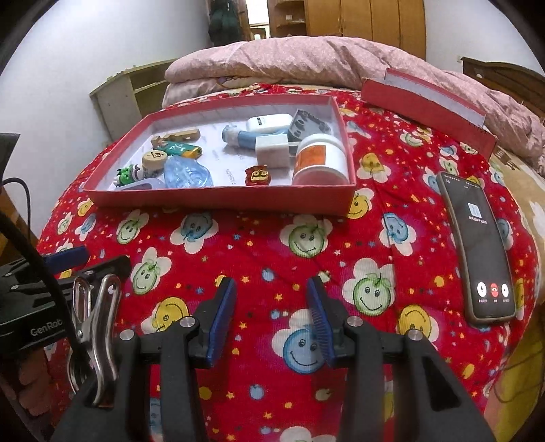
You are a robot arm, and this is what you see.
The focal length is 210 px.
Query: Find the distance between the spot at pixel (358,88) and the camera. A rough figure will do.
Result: 55cm
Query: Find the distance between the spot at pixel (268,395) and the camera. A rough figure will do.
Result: 9cm
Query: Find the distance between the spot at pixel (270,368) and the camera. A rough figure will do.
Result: 10cm
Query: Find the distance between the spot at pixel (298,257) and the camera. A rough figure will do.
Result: 14cm
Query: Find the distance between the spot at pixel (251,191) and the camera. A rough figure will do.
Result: 14cm
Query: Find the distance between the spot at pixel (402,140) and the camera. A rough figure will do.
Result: 21cm
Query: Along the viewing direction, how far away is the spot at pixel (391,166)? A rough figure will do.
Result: 18cm
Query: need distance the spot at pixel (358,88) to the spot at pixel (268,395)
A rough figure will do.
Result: 79cm
